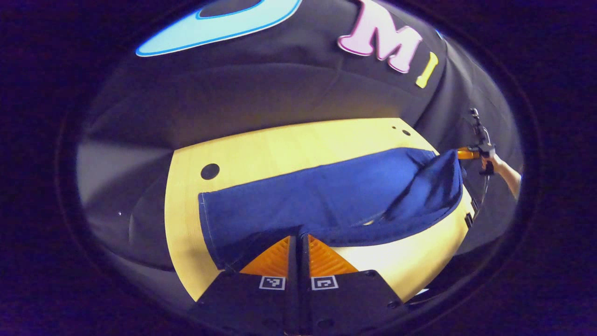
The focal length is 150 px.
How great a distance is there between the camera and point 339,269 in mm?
76

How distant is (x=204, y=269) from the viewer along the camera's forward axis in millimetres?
162
